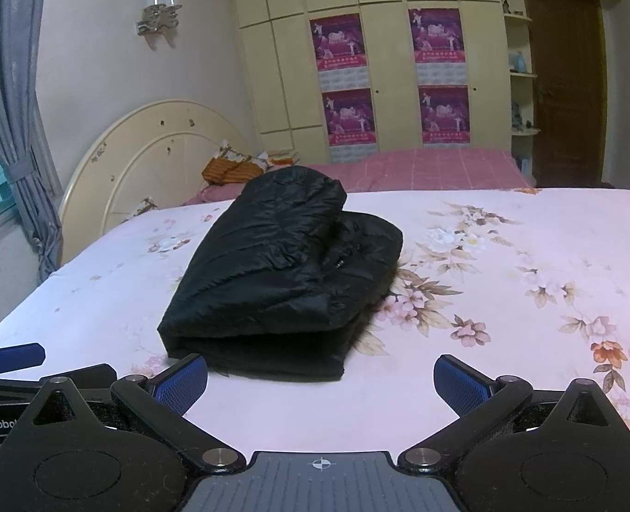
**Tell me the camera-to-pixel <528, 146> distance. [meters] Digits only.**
2.48

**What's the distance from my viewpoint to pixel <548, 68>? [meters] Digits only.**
2.13

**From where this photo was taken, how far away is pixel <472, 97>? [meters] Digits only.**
2.14

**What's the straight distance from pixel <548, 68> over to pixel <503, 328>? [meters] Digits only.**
2.98

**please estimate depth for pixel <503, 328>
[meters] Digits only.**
0.40

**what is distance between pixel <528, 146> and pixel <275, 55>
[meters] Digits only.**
2.19

